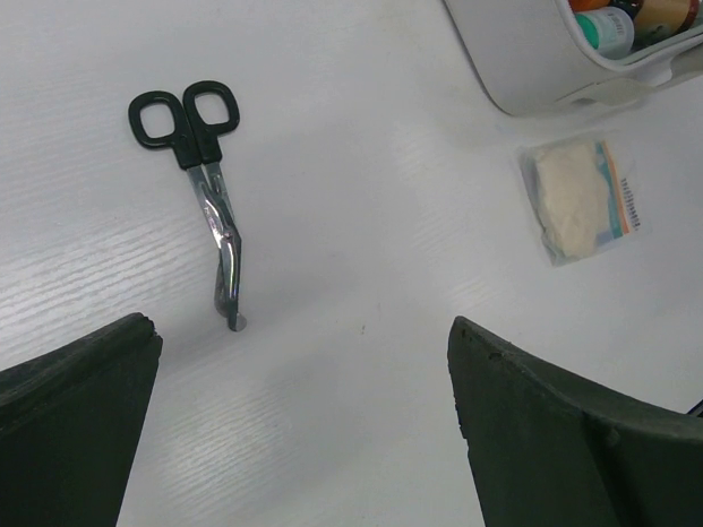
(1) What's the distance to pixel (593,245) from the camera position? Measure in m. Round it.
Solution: approx. 0.40 meters
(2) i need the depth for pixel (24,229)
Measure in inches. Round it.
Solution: approx. 9 inches
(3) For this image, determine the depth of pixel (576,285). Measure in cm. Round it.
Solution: approx. 40 centimeters
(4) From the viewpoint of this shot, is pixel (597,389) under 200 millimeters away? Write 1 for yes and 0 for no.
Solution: 1
